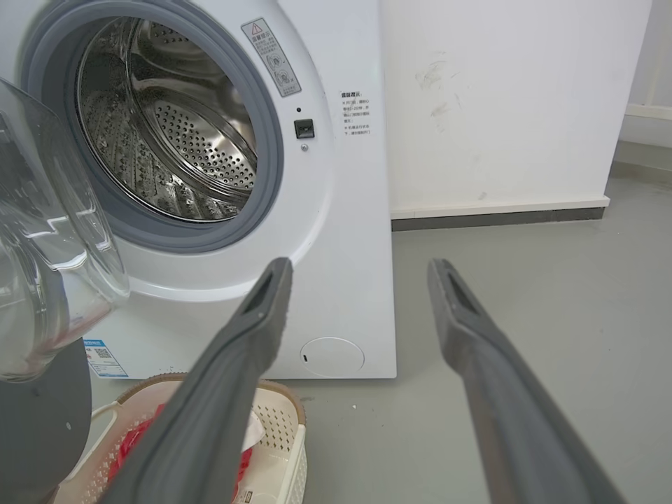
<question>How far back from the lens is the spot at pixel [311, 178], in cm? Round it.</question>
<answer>45 centimeters</answer>
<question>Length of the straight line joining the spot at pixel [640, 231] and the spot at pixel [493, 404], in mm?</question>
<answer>1216 millimeters</answer>
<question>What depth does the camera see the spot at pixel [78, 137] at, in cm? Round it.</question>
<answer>52 centimeters</answer>
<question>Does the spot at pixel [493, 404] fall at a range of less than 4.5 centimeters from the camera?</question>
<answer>nope</answer>
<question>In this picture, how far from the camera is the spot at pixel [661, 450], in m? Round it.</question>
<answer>0.49 meters</answer>
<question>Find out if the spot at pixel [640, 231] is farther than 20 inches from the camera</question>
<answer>yep</answer>
